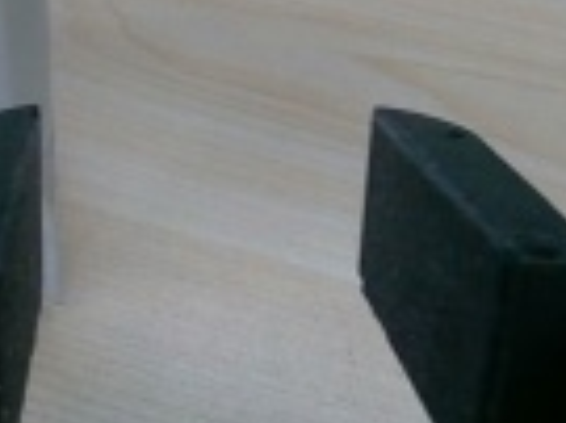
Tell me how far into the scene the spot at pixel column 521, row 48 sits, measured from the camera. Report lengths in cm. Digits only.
25.5
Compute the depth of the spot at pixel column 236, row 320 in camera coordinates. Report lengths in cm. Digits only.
19.3
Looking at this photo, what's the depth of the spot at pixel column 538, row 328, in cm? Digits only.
7.8
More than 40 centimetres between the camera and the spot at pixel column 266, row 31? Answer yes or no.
no
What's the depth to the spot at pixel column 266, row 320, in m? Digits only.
0.194
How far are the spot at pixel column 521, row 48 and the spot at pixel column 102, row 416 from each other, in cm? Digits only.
15.1
